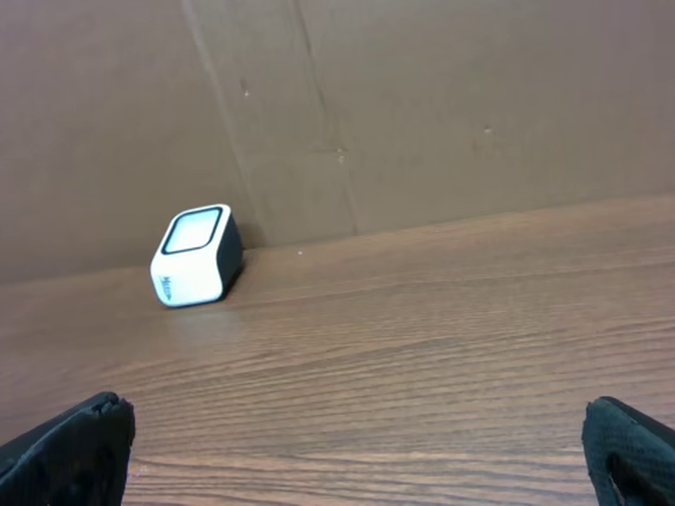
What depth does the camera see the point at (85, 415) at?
Approx. 8.3 cm
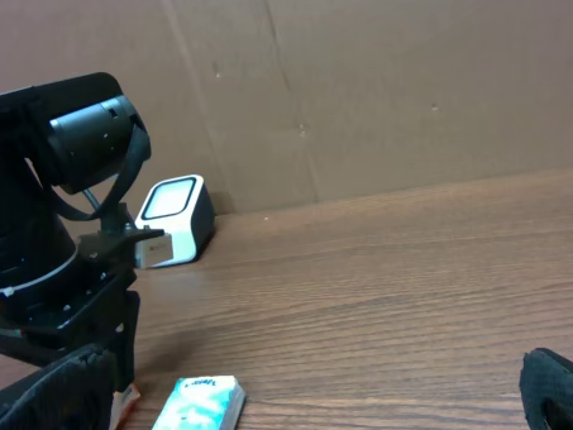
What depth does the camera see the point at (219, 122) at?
Approx. 64.1 cm
